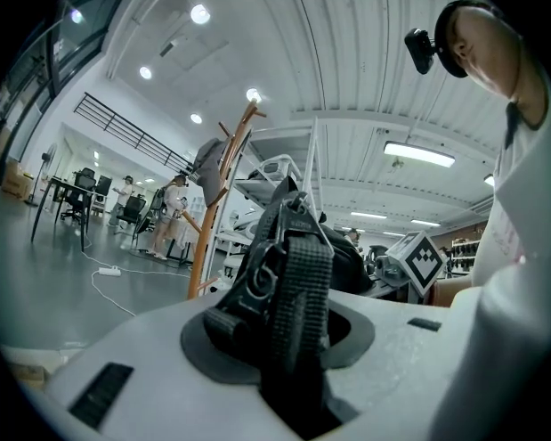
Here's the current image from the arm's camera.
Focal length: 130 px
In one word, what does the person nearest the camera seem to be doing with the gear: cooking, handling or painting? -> Handling
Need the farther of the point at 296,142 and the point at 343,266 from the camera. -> The point at 296,142.
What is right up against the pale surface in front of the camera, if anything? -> Black webbing straps with a buckle
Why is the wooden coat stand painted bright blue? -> It isn't blue; it's orange-brown.
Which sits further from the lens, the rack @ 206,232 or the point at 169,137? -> The point at 169,137.
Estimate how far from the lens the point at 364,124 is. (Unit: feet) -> About 4.3 ft.
